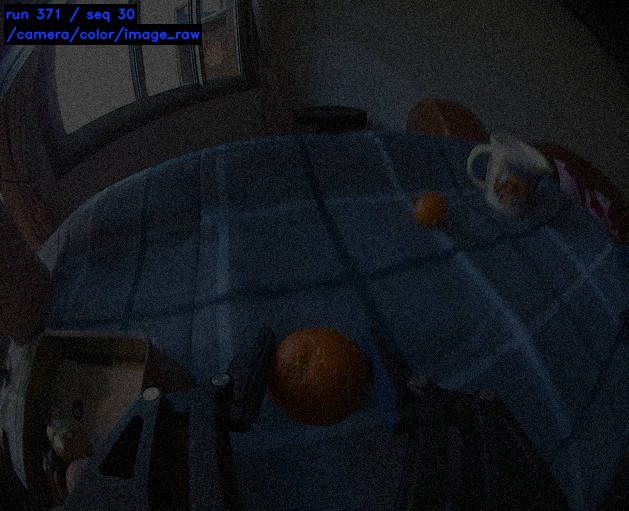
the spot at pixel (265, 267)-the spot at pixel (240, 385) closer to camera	the spot at pixel (240, 385)
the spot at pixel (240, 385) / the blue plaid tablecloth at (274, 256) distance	13.8 cm
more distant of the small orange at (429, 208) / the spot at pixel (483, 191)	the spot at pixel (483, 191)
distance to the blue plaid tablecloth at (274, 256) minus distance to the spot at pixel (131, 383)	8.2 cm
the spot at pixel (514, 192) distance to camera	23.0 cm
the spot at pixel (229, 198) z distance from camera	24.8 cm
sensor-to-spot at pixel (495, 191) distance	25.7 cm
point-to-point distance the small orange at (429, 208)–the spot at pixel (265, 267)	17.0 cm
